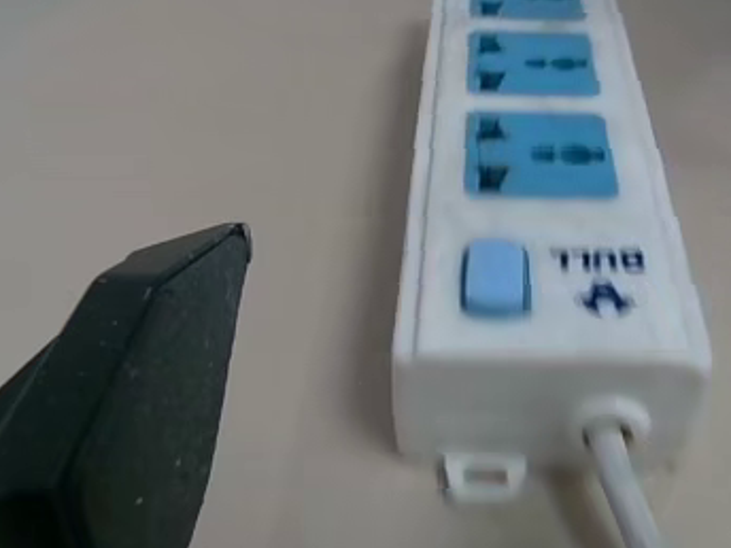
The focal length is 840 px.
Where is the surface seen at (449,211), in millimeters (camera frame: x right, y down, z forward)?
(17, -13, 166)

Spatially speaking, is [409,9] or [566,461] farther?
[409,9]

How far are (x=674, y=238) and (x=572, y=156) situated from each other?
34 millimetres

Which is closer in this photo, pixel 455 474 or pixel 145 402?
pixel 145 402

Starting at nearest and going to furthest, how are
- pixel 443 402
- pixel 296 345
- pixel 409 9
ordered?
1. pixel 443 402
2. pixel 296 345
3. pixel 409 9

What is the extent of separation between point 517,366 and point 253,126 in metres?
0.14

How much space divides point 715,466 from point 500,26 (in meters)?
0.12

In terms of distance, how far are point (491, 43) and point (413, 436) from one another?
0.363 feet

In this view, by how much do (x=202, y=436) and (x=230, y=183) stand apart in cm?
14.9

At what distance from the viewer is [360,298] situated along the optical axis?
197 millimetres

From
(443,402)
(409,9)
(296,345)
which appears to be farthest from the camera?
(409,9)

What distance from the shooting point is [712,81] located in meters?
0.25

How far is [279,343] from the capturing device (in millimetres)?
190

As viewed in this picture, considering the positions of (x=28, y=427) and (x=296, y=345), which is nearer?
(x=28, y=427)

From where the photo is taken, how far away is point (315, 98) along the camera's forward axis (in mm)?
258

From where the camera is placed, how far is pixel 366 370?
182 millimetres

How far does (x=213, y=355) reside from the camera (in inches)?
3.70

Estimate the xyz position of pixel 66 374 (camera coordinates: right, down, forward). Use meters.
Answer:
(-0.023, 0.008, 0.069)

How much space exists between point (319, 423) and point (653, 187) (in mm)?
83

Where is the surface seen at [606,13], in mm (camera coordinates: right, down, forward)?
(66, -72, 221)

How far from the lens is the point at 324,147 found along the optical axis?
240 millimetres

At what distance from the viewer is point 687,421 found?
14.6 cm

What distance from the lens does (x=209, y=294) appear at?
9.2 cm
